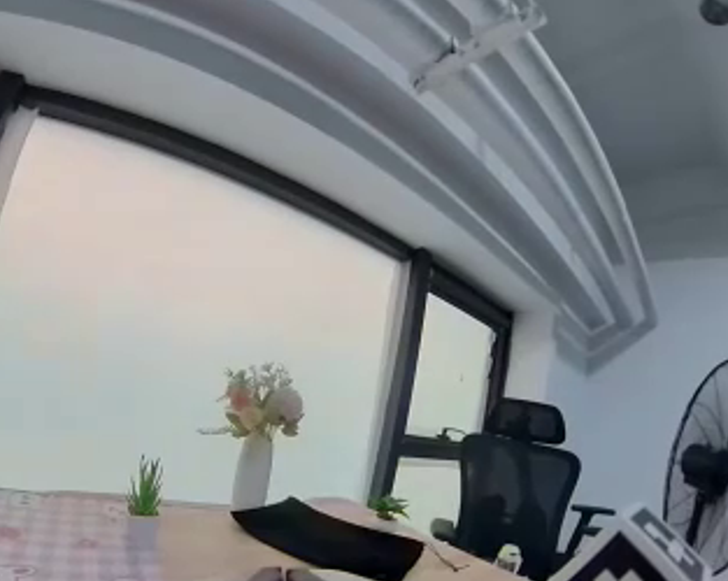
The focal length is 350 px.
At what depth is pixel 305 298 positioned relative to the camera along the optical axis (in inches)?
53.18

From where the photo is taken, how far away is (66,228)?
0.83 metres

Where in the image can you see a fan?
[719,475]

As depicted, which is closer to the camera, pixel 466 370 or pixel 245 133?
pixel 245 133

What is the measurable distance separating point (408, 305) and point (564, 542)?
6.548ft

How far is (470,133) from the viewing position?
1.31m

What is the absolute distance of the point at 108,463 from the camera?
0.76m

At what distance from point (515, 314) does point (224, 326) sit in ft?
5.96

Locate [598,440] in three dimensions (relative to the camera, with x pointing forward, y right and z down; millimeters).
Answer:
(2408, 1871, 1019)

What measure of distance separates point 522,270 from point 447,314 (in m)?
0.44

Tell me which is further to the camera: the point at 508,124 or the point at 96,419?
the point at 508,124

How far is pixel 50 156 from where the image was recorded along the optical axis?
823 mm

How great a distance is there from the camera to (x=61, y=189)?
836mm

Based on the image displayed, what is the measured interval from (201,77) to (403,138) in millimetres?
731

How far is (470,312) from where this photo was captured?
6.517 feet

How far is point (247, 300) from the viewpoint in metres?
1.19

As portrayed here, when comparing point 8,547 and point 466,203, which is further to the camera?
point 466,203

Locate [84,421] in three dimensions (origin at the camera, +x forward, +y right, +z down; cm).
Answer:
(75.1, -79.5, 33.8)
